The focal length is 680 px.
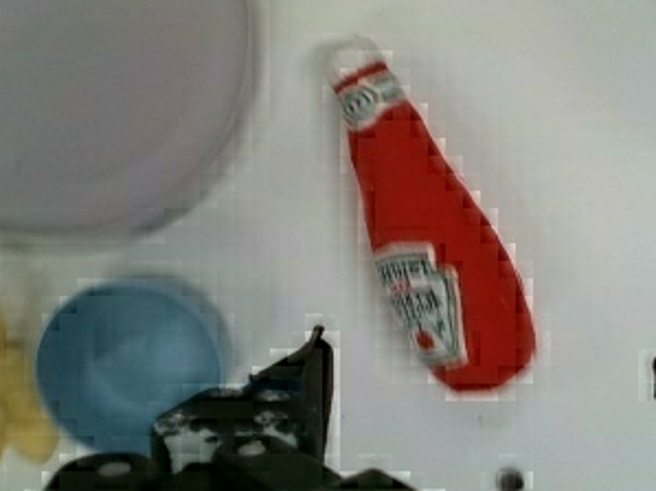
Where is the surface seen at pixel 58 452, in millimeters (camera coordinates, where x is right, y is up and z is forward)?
(-154, -118, 398)

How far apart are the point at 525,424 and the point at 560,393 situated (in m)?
0.027

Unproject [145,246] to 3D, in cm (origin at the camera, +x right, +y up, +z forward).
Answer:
(-10.3, -0.1, 39.1)

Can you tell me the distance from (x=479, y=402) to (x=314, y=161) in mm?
168

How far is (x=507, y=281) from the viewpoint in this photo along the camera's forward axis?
0.372 metres

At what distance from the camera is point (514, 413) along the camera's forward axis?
1.272 ft

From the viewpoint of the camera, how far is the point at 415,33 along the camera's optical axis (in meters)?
0.387

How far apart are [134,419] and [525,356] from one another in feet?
0.732

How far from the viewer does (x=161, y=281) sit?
0.393 metres

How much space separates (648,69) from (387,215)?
6.90 inches

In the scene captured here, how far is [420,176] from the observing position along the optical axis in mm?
372

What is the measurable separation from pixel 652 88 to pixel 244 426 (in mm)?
358

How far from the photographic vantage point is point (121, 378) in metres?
0.396

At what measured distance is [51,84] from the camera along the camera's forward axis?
372 millimetres

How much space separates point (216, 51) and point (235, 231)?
10.0 cm

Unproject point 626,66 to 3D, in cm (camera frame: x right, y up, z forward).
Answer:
(17.2, 10.3, 38.4)

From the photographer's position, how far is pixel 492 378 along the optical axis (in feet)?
1.215

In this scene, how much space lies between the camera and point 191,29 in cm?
36.7
